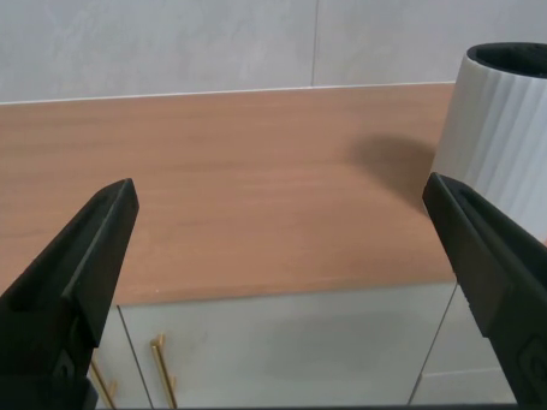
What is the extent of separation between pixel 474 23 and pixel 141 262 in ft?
2.789

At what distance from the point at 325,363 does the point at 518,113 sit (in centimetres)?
38.6

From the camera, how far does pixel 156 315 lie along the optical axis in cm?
41.7

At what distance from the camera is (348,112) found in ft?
2.537

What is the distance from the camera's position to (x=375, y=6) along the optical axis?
808 millimetres

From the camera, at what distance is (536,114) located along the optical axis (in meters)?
0.363

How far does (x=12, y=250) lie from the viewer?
0.441 meters

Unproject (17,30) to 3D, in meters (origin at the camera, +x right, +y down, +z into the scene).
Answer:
(-0.510, -0.348, 0.747)

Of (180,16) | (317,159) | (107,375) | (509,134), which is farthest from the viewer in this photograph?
(180,16)

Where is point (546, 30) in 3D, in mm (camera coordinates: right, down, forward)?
(605, -387, 889)

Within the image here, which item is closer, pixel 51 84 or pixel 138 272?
pixel 138 272

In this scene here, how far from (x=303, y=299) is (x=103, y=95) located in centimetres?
67.3

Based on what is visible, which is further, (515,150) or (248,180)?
(248,180)

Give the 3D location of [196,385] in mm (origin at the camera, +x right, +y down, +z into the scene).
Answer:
(-109, 256, 546)

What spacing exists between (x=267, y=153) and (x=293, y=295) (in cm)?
28.2

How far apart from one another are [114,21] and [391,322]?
0.741 m

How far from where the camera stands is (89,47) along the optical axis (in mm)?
781

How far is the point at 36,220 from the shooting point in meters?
0.486

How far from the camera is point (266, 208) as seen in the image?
0.515 metres

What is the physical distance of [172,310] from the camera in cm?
41.3

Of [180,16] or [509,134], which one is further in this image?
[180,16]

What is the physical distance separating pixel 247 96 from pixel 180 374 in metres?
0.560

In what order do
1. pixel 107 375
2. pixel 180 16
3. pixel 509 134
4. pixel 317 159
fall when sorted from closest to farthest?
pixel 509 134
pixel 107 375
pixel 317 159
pixel 180 16
